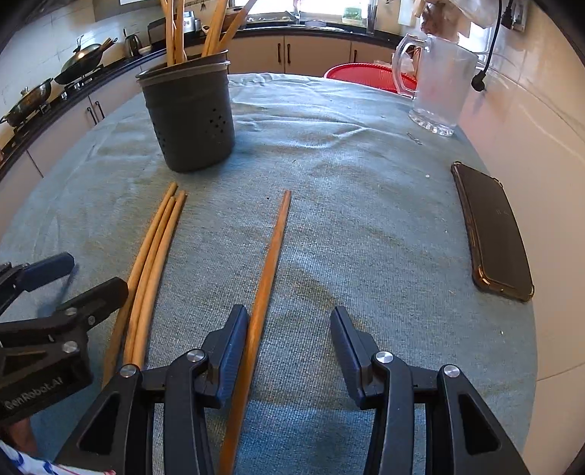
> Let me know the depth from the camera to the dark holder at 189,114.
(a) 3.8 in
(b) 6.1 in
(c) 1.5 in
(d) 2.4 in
b
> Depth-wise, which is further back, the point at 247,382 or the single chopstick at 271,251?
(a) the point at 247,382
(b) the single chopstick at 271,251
b
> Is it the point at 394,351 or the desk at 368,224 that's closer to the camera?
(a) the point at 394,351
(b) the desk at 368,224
a
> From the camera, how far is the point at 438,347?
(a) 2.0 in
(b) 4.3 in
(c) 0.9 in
b
